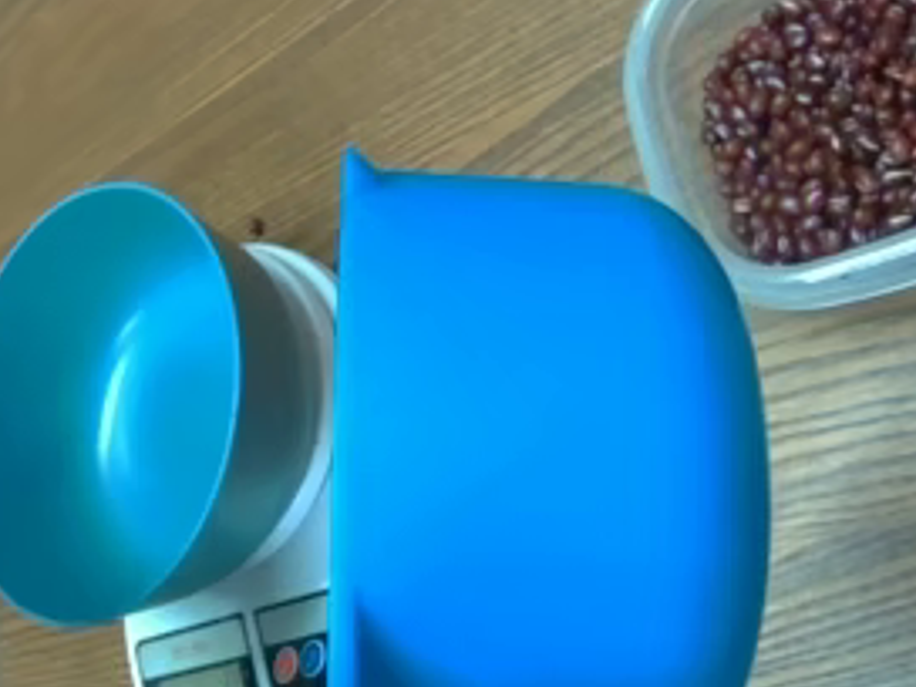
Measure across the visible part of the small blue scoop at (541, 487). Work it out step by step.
Physical size ≈ 4.1 cm
Edges: (334, 482), (765, 493)
Size in the image = sqrt((765 - 334)^2 + (493 - 482)^2) = 431 px
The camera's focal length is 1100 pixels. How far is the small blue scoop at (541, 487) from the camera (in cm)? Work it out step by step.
Depth = focal length * physical size / size in the image = 1100 * 4.1 / 431 = 10.5 cm
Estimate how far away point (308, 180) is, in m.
0.496
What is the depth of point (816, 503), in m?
0.341
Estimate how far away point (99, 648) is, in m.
0.531
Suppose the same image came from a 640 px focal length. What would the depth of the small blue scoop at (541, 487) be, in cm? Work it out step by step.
Depth = focal length * physical size / size in the image = 640 * 4.1 / 431 = 6.1 cm
